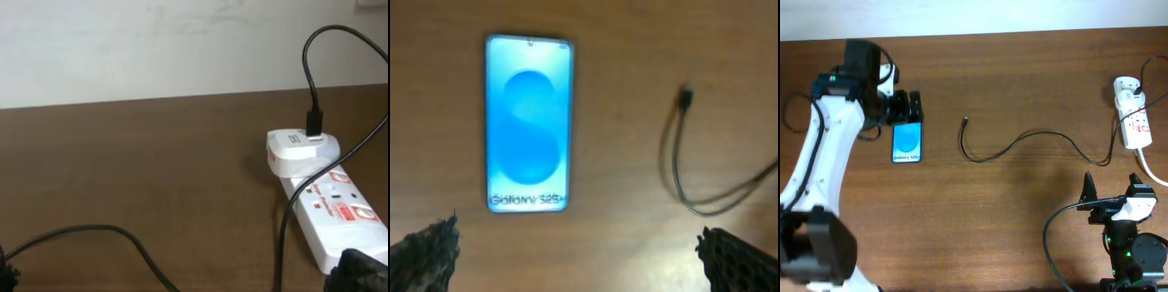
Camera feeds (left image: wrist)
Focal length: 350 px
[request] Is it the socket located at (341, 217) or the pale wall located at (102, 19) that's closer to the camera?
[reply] the socket
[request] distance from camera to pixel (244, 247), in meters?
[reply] 0.322 m
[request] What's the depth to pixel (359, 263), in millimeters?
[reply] 86 mm
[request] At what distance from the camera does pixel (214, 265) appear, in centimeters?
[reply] 30.6 cm
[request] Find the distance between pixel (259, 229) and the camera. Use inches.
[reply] 13.5 in
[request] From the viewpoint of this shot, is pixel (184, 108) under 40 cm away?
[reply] no
